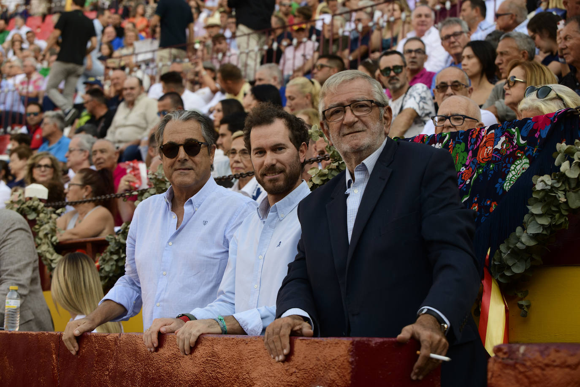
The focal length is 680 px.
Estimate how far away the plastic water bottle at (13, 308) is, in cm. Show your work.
Edges: (13, 285), (11, 330)
Real size ≈ 33.8 cm
Size in pixels = √((13 - 11)² + (330 - 285)²) = 45 px
Distance = focal length · real size / size in pixels = 680 · 33.8 / 45 = 510.8 cm
